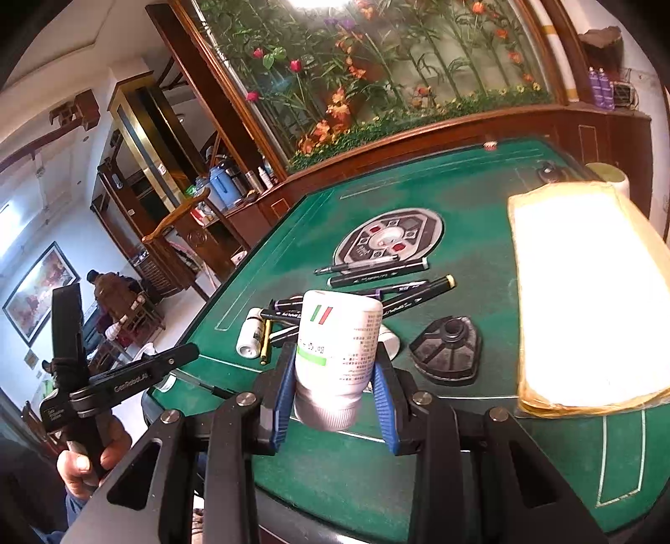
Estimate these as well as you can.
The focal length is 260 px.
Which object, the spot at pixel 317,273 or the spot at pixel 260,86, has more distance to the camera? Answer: The spot at pixel 260,86.
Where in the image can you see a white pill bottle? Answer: 336,355
